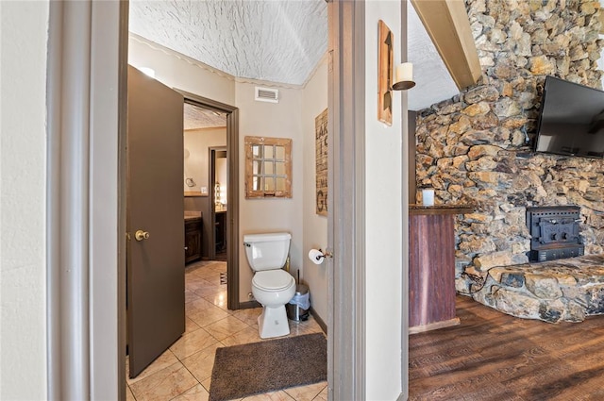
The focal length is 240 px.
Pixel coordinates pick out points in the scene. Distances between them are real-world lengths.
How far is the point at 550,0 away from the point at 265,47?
10.8 ft

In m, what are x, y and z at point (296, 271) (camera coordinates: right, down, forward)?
(-0.06, 0.79, 2.71)

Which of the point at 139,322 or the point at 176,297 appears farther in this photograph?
the point at 176,297

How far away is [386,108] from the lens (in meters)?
1.15

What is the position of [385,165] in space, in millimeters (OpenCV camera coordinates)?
(405, -169, 1173)

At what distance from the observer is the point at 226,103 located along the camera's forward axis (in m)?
2.47

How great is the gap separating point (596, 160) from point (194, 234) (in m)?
5.83

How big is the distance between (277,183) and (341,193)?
5.71 feet

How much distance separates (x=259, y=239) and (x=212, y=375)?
1.16 m

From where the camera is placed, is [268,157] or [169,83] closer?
[169,83]

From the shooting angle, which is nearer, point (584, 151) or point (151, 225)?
point (151, 225)

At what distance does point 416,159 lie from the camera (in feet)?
11.2

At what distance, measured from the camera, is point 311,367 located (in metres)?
1.70

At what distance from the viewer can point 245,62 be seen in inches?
89.5

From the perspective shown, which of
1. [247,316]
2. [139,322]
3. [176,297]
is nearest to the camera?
[139,322]

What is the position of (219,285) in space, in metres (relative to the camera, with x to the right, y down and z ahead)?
(-1.11, 1.14, 3.25)

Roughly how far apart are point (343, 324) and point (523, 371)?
153 cm

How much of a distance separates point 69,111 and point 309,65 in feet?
7.28

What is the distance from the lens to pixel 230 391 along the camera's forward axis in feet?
4.89

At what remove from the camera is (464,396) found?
1.41m

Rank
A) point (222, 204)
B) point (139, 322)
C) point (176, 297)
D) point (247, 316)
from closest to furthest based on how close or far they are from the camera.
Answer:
point (139, 322) → point (176, 297) → point (247, 316) → point (222, 204)

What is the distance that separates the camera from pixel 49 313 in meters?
0.44

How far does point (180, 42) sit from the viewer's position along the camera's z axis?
6.46 ft
